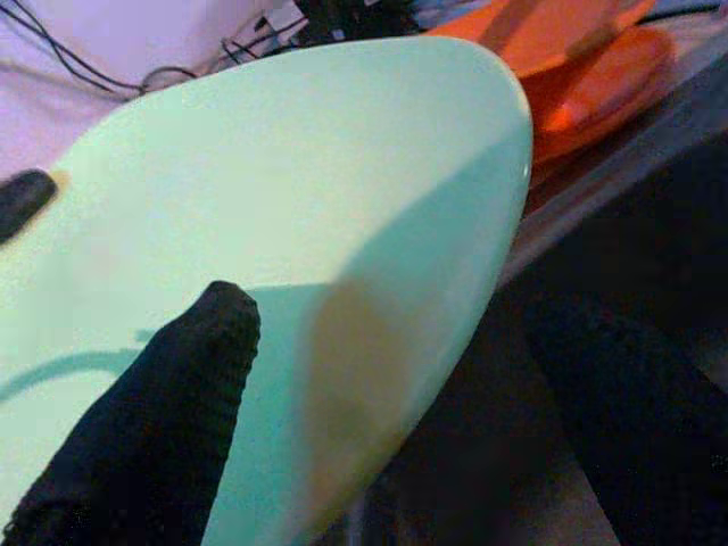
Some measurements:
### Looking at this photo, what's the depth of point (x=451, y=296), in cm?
That's 9.7 cm.

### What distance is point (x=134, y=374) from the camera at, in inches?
About 2.7 in from the camera.

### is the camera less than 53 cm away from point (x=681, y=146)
Yes.

